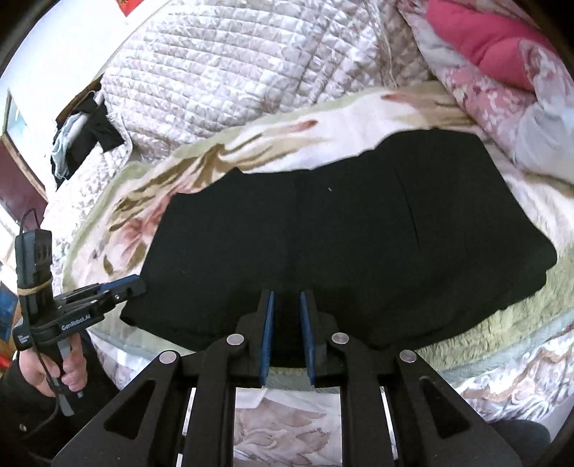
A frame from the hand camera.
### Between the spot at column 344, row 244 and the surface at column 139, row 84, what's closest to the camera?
spot at column 344, row 244

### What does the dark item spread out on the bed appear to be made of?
Black fabric

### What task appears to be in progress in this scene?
Someone appears to be using hand-held grippers to handle or fold a black garment on a bed.

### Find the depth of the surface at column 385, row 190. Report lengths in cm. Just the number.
15.7

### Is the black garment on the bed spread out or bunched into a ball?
The black garment is spread out on the bed.

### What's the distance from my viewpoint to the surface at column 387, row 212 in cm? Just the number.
14.6

